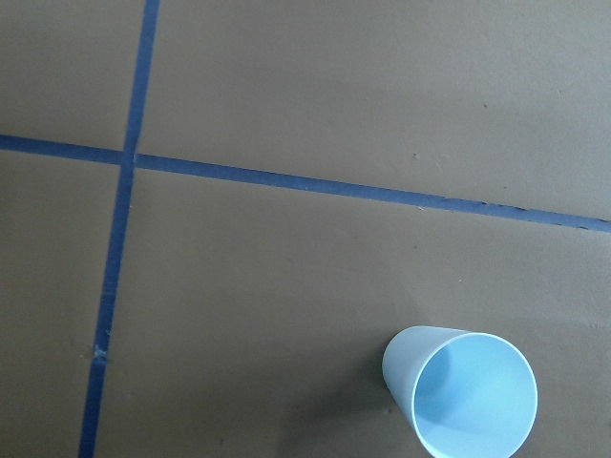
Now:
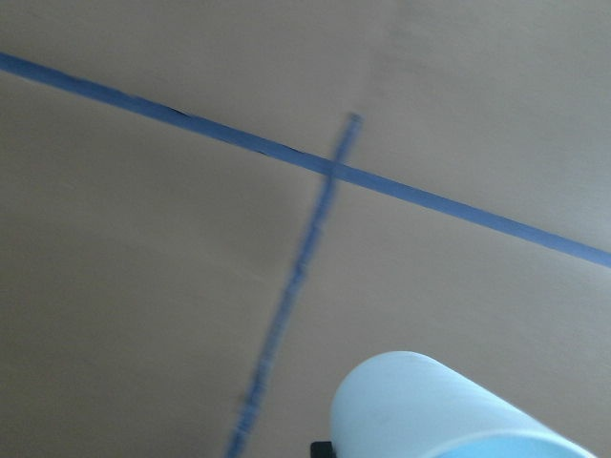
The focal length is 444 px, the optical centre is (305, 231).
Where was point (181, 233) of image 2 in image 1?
[543, 301]
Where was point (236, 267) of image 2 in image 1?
[584, 320]
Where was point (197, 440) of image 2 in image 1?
out of view
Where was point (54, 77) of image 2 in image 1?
[439, 203]
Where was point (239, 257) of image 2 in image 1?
[584, 311]
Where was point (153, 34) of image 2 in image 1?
[497, 157]
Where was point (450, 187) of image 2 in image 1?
out of view
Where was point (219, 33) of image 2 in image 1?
[540, 146]
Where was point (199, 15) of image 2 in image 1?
[525, 136]
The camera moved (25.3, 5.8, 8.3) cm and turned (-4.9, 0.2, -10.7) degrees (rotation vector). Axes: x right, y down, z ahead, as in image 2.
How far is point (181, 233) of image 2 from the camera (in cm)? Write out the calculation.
In image 1: (543, 301)
Lens distortion: small
With the camera's turn undone = (543, 301) rotated by (4.9, -0.2, 10.7) degrees = (524, 305)
Disparity in x = 524 - 181 = 343 px
Pixels from centre = 524 - 305 = 219 px
Depth = (focal length × move right - pixels from centre × move ahead) / disparity = (444 × 25.3 - 219 × 8.3) / 343 = (11233.2 - 1817.7) / 343 = 9415.5 / 343 = 27.5 cm
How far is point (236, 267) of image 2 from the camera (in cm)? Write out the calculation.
In image 1: (584, 320)
Lens distortion: small
With the camera's turn undone = (584, 320) rotated by (4.9, -0.2, 10.7) degrees = (559, 330)
Disparity in x = 559 - 236 = 323 px
Pixels from centre = 559 - 305 = 254 px
Depth = (focal length × move right - pixels from centre × move ahead) / disparity = (444 × 25.3 - 254 × 8.3) / 323 = (11233.2 - 2108.2) / 323 = 9125 / 323 = 28.3 cm
